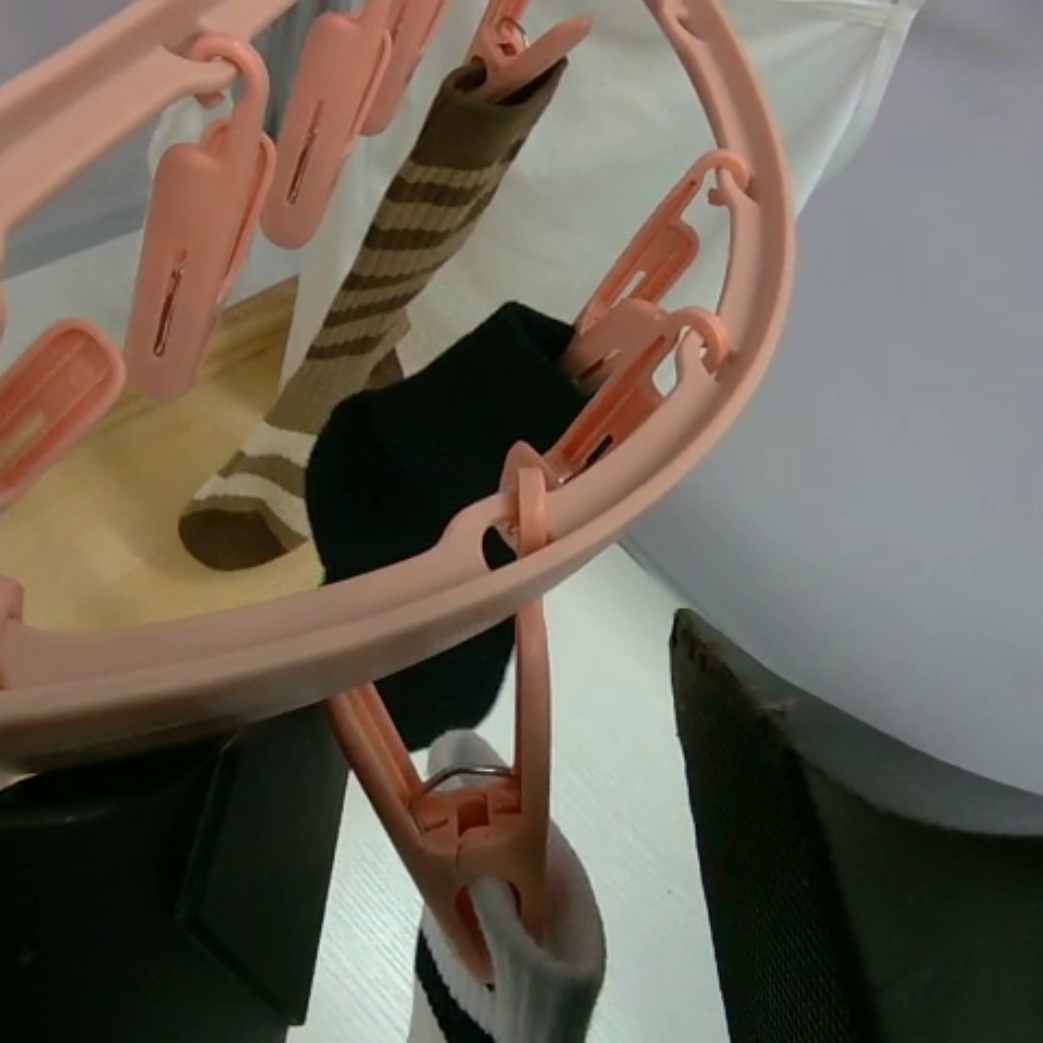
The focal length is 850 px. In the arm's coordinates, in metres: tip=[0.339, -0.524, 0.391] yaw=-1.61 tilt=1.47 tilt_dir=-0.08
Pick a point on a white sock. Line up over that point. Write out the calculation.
White sock: pixel (542, 1000)
Going straight down, the gripper lands at: (507, 631)
Error right in the picture ≈ 0.003 m
Error up in the picture ≈ -0.057 m
Picture right, in the arm's axes = (cos(yaw), sin(yaw)) = (cos(-1.61), sin(-1.61)) = (-0.039, -0.999)
Picture up, in the arm's axes = (-sin(yaw), cos(yaw)) = (0.999, -0.039)
Move = error right × picture right + error up × picture up = 0.003 × (-0.039, -0.999) + (-0.057) × (0.999, -0.039) = (-0.057, -0.001) m
Target = tip + move = (0.339, -0.524) + (-0.057, -0.001) = (0.282, -0.525) m
Distance to move = √((-0.057)² + (-0.001)²) = 0.057 m
Lined up to begin with (within 0.02 m)? 0.057 ≥ 0.02, so no
